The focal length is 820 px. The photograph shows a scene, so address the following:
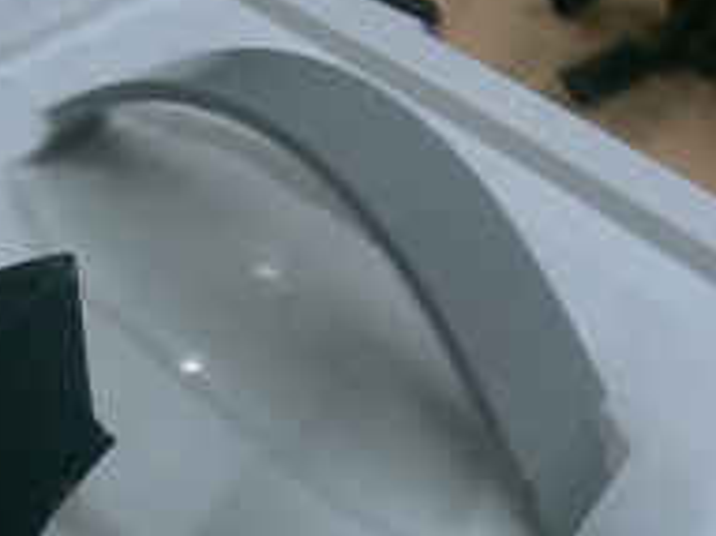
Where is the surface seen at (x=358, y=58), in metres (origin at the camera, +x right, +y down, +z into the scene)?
(0.000, -0.099, 0.387)

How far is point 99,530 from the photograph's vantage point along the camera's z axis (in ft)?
0.78

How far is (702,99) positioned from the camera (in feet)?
1.40

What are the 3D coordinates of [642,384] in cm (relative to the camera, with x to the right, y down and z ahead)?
(10.3, 4.2, 29.2)

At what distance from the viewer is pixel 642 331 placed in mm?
307

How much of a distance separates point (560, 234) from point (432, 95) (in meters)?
0.09

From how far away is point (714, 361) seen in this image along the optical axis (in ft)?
0.99

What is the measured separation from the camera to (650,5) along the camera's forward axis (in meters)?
0.47

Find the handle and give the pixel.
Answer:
(406, 196)

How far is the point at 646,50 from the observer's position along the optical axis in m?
0.38

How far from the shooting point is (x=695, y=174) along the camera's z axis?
388 millimetres

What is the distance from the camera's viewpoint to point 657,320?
311 mm
